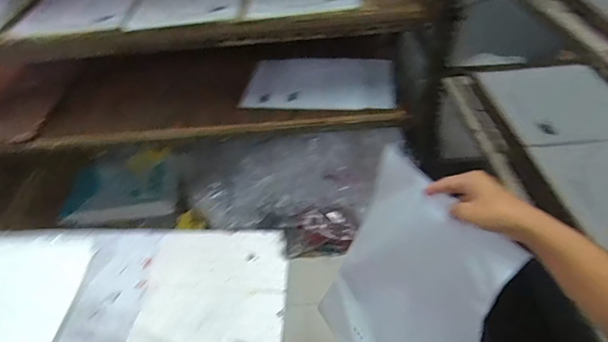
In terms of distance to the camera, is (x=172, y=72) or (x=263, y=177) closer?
(x=172, y=72)

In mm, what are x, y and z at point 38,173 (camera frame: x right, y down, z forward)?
(-1232, 14, 1861)

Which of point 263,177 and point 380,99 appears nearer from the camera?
point 380,99

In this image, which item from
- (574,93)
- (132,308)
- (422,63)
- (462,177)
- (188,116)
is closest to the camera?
(462,177)

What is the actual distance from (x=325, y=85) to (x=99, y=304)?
876mm

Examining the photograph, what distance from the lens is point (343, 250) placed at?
1623 mm

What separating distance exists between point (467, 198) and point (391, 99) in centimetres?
81.4

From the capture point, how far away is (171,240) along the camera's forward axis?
797 millimetres

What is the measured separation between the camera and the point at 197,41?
110.4cm

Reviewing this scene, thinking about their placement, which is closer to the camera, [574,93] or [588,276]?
[588,276]

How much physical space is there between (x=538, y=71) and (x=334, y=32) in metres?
0.538

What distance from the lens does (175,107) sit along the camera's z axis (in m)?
1.258

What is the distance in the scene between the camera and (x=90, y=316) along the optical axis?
703mm

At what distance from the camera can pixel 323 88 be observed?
50.61 inches

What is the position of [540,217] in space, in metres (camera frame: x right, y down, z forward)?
(0.271, 0.054, 0.460)

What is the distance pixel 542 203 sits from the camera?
2.561 feet

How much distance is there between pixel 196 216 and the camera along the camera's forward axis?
1721 mm

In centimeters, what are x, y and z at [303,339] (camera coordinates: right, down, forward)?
(-0.1, 64.1, 152.7)

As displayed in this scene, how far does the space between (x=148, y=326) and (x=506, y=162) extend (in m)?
0.757

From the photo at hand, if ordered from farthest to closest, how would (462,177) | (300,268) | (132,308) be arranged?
(300,268), (132,308), (462,177)

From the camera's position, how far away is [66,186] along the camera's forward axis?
1.927m

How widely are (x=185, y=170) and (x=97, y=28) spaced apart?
3.264 ft

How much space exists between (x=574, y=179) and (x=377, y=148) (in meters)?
0.758
